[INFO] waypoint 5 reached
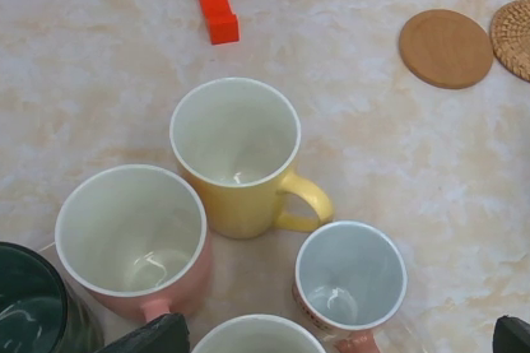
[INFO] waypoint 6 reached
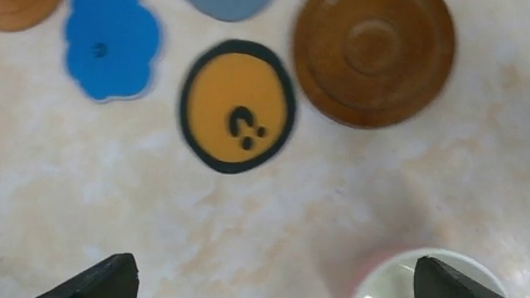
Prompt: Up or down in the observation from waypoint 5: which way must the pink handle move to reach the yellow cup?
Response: up

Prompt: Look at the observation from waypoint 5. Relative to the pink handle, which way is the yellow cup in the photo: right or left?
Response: left

